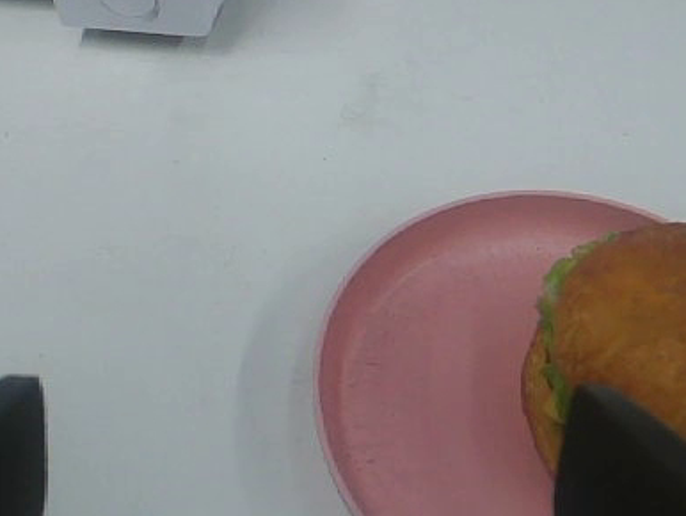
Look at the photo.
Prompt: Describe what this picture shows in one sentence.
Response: A burger-like sandwich with a browned bun and green lettuce sits on a pink plate on a white surface, with dark gripper fingers at the bottom edges and part of a light grey object at the top left.

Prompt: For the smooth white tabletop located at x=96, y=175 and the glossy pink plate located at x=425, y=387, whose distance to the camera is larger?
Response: smooth white tabletop

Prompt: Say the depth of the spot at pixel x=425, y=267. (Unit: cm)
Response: 42.0

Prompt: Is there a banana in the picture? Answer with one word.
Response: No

